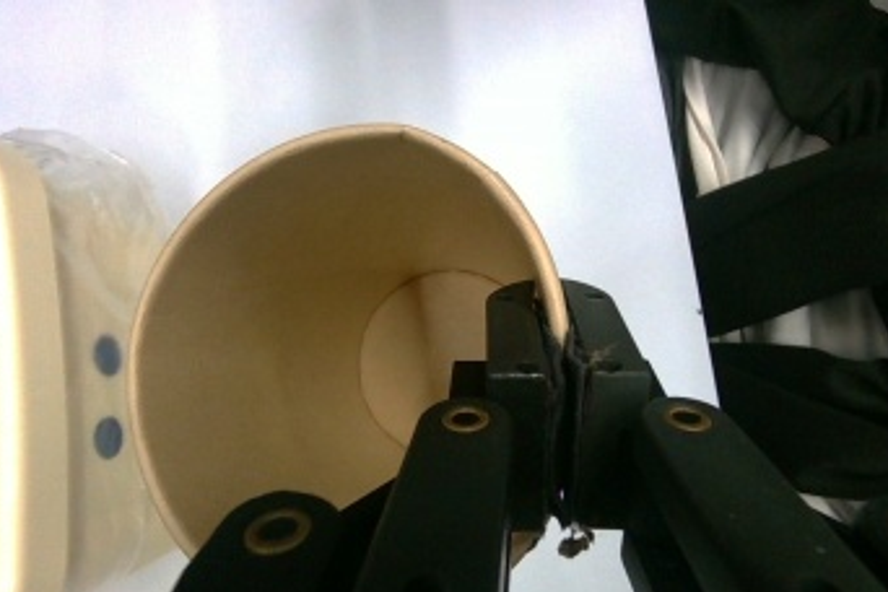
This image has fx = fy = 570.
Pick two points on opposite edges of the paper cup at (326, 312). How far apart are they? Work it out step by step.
True size: about 8.1 cm
Endpoints: (141, 462), (497, 176)
Size in the image = sqrt((497 - 141)^2 + (462 - 176)^2) = 457 px
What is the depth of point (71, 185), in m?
0.19
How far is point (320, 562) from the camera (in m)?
0.05
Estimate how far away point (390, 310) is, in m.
0.20
